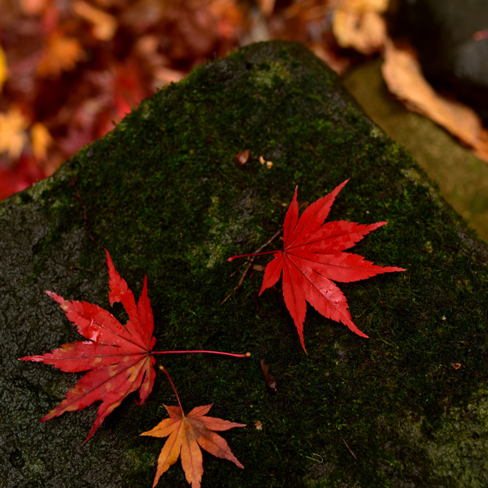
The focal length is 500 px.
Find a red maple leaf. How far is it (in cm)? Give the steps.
Pixel: (107, 351)
Endpoints: (83, 441), (143, 276)
Apparent size = √((143 - 83)² + (441 - 276)²) = 176 px
True size ≈ 6.9 cm
Depth = focal length × true size / apparent size = 500 × 6.9 / 176 = 19.6 cm
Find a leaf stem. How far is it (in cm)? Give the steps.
Pixel: (206, 352)
Endpoints: (152, 352), (251, 355)
Apparent size = √((251 - 152)² + (355 - 352)²) = 99 px
True size ≈ 4.0 cm
Depth = focal length × true size / apparent size = 500 × 4.0 / 99 = 20.2 cm
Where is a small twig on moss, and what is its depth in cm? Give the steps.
Pixel: (249, 265)
Endpoints: (219, 306), (281, 228)
Apparent size = √((281 - 219)² + (306 - 228)²) = 100 px
True size ≈ 4.1 cm
Depth = focal length × true size / apparent size = 500 × 4.1 / 100 = 20.5 cm
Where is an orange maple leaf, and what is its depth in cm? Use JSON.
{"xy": [190, 440], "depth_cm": 19.1}
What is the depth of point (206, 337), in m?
0.20
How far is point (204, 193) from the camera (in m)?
0.21
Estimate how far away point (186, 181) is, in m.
0.21
